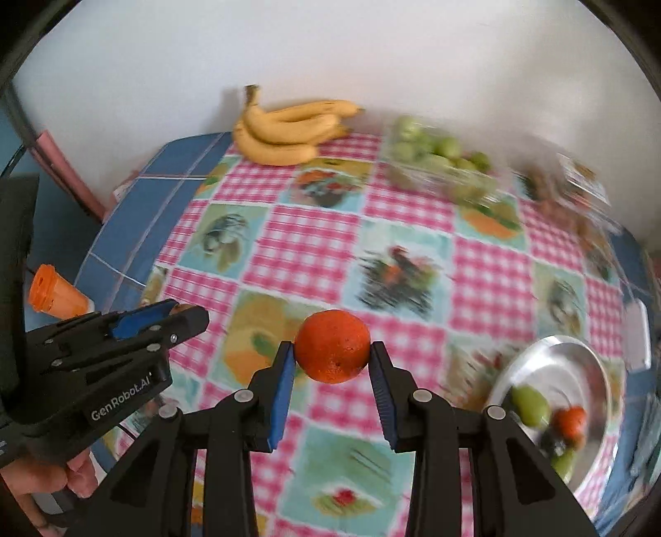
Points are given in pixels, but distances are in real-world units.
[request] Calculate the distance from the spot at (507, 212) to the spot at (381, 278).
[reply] As the crow flies, the spot at (507, 212) to the spot at (381, 278) is 9.0 inches.
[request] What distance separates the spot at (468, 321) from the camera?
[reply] The z-distance from the camera to the spot at (468, 321) is 9.5 inches.
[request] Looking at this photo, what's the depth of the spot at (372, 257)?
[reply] In this image, the depth of the spot at (372, 257) is roughly 11.1 inches.
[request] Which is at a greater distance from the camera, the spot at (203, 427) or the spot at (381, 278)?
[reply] Of the pair the spot at (203, 427) and the spot at (381, 278), the one farther out is the spot at (381, 278).
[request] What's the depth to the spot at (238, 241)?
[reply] Looking through the camera, the spot at (238, 241) is about 12.2 inches away.
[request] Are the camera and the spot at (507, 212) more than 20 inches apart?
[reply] nope
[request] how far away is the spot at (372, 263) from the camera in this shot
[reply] Seen from the camera, the spot at (372, 263) lies at a depth of 11.0 inches.
